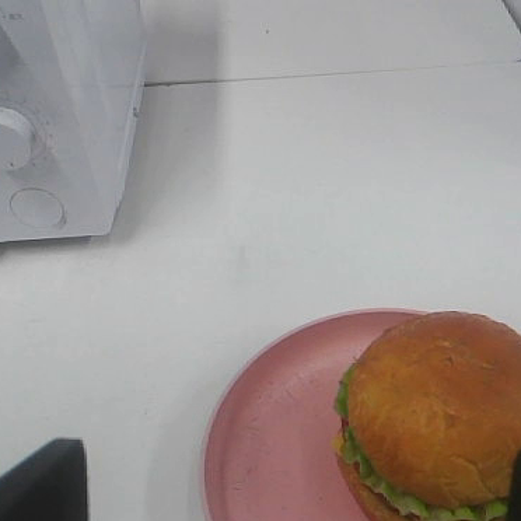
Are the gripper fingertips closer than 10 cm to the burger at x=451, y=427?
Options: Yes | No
No
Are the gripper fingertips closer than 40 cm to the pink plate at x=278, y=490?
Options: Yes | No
Yes
